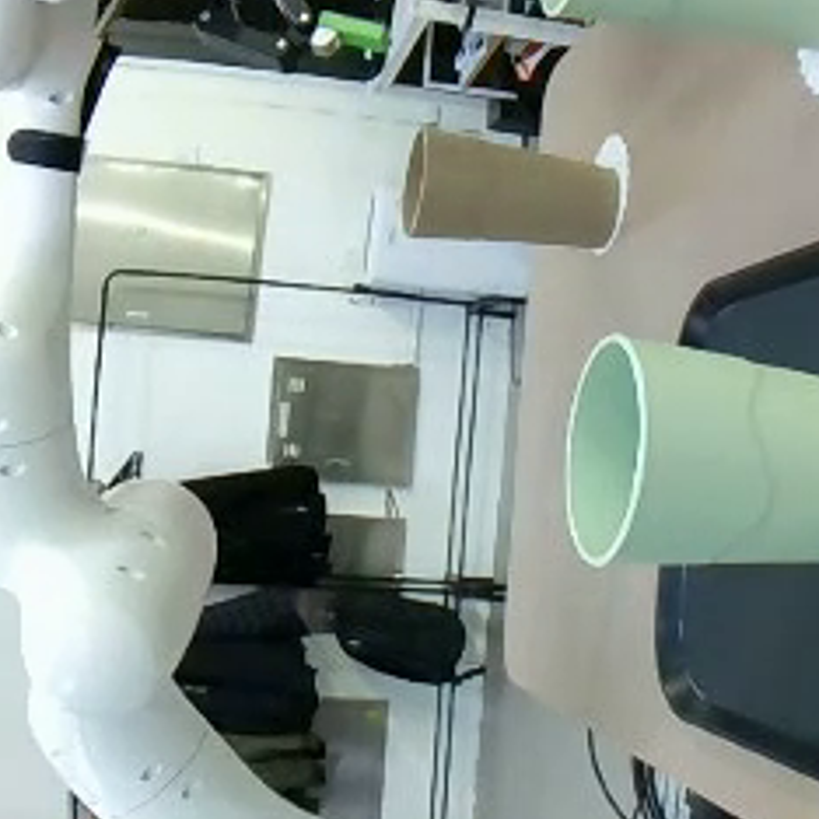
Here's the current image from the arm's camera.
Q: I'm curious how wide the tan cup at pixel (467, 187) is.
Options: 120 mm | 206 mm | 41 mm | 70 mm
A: 70 mm
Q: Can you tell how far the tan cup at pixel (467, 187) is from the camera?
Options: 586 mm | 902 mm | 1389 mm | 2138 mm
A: 902 mm
